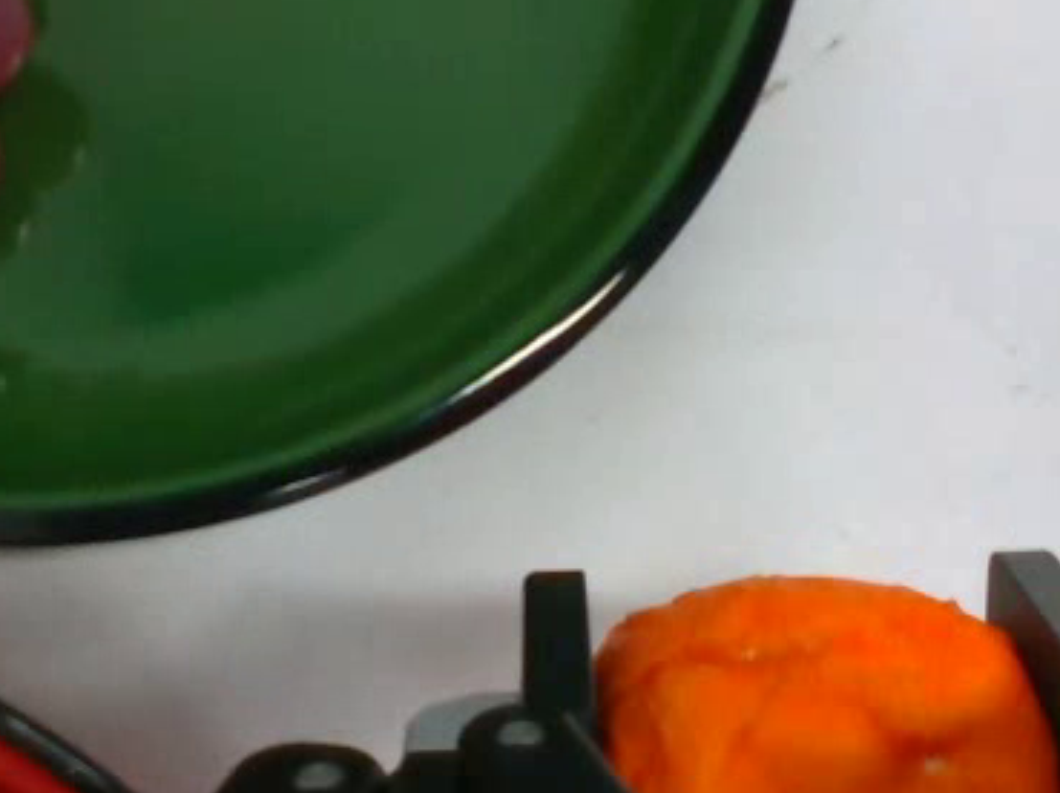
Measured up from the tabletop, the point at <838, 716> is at 0.092 metres.
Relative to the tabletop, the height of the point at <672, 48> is 0.020 metres.
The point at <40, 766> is 0.036 metres above the tabletop.
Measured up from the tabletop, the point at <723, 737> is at 0.091 metres.
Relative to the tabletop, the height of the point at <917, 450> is 0.000 metres.
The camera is 0.259 metres above the tabletop.
